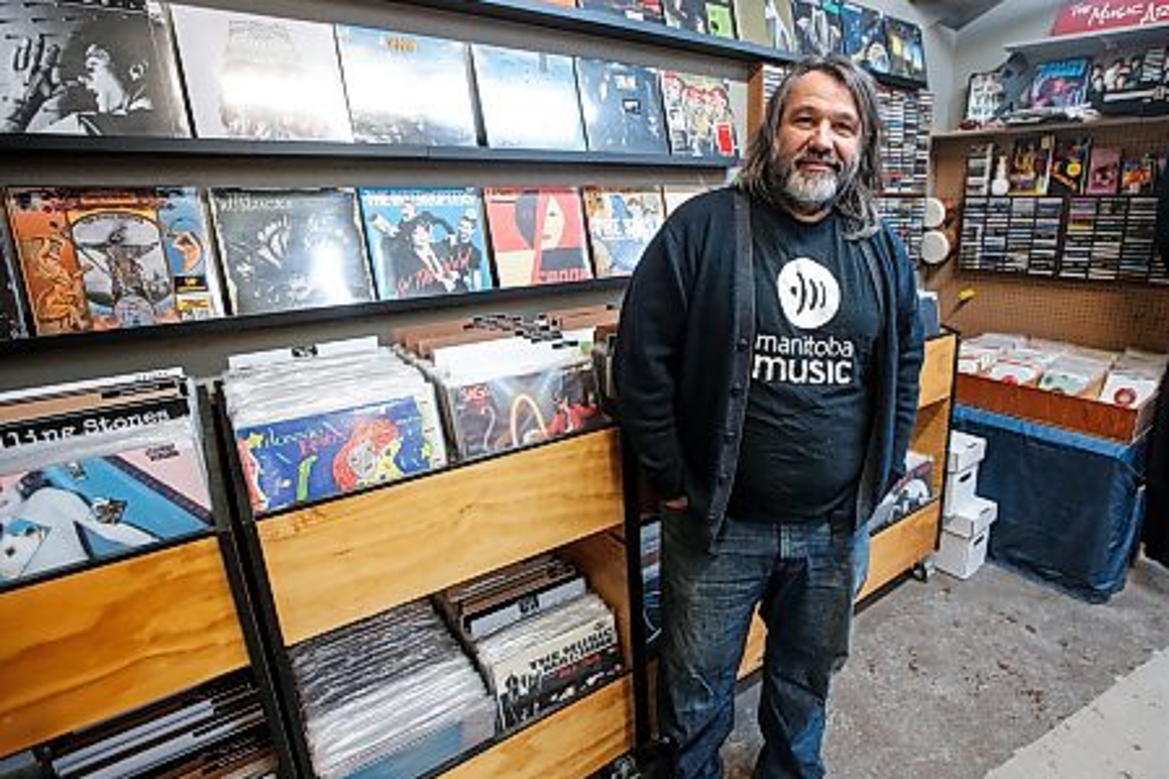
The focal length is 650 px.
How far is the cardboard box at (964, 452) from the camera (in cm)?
237.7
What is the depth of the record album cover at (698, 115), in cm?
197.6
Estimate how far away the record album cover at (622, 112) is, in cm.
179.6
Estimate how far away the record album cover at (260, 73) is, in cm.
127.9
